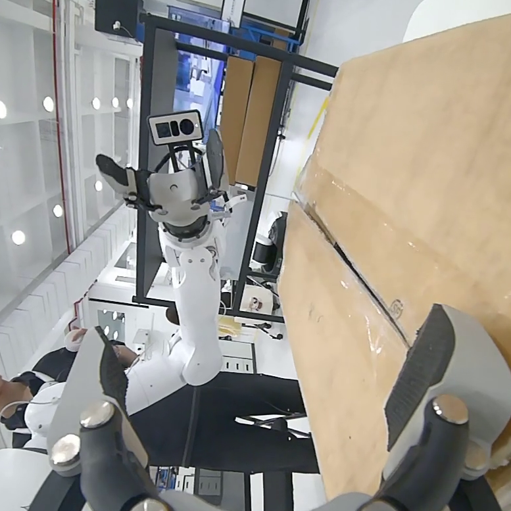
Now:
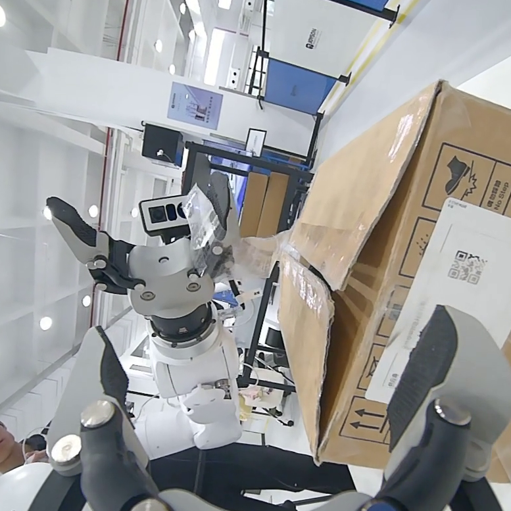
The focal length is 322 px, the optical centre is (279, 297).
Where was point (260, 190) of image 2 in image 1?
[244, 82]
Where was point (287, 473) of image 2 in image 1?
[279, 399]
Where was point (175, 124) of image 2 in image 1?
out of view
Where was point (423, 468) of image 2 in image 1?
on the gripper
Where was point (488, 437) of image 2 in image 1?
on the gripper
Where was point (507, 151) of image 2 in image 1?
out of view
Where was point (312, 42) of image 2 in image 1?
out of view
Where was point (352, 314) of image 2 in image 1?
hidden
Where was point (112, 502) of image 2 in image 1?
on the gripper
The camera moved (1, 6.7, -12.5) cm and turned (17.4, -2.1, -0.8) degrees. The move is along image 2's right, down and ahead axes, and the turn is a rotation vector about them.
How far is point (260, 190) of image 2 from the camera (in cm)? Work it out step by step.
In image 1: (244, 82)
Lens distortion: too large to triangulate
Depth: about 103.9 cm
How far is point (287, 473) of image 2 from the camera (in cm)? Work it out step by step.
In image 1: (279, 399)
Lens distortion: small
Corrected for the turn = (279, 399) rotated by (-17.4, 2.1, 0.8) degrees = (289, 522)
Parallax in y = 522 - 473 = 49 px
Pixels from centre = 522 - 297 = 225 px
Depth = (focal length * move down - pixels from centre * move ahead) / parallax = (322 * 6.7 - 225 * (-12.5)) / 49 = (2157.4 - (-2812.5)) / 49 = 4969.9 / 49 = 101.4 cm
